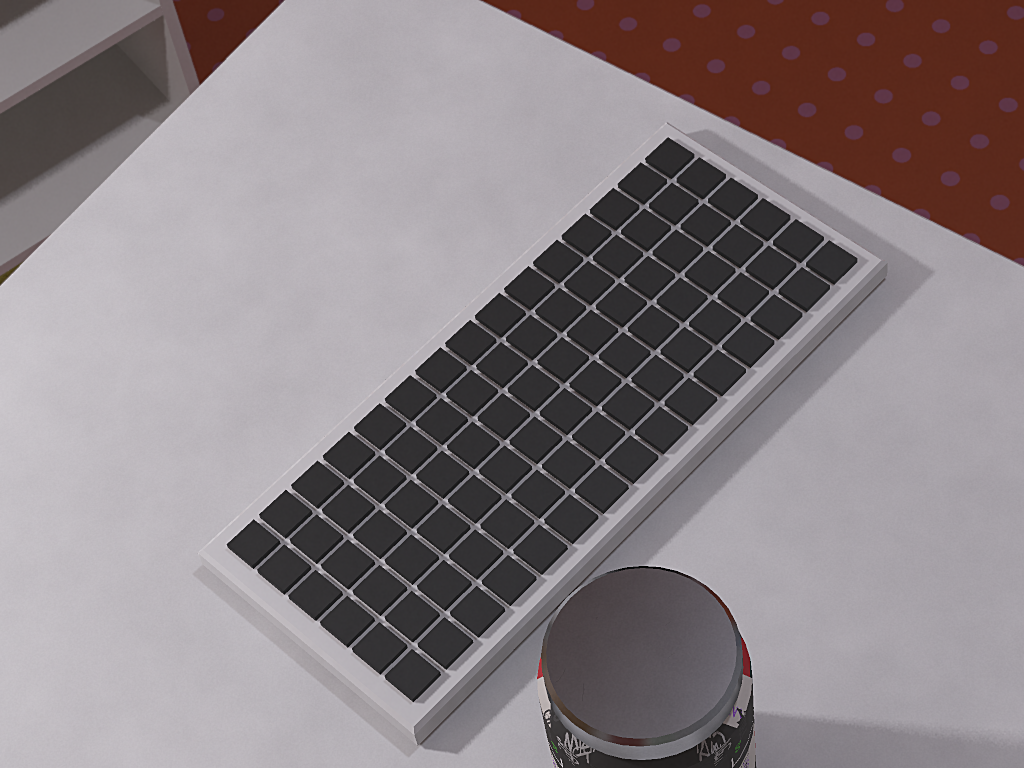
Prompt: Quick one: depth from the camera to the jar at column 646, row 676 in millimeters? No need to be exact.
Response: 830 mm

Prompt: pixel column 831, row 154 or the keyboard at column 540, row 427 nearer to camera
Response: the keyboard at column 540, row 427

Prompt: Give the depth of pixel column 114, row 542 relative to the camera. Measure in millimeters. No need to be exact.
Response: 1025 mm

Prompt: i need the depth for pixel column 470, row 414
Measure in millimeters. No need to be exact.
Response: 1025 mm

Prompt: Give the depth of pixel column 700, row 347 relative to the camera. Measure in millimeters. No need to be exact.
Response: 1029 mm

